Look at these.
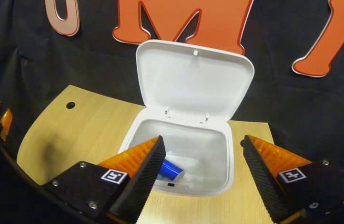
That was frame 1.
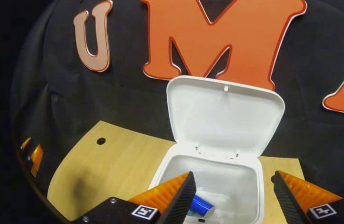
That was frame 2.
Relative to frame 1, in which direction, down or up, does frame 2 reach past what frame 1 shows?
up
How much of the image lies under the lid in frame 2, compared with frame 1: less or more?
less
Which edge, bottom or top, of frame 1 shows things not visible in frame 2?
bottom
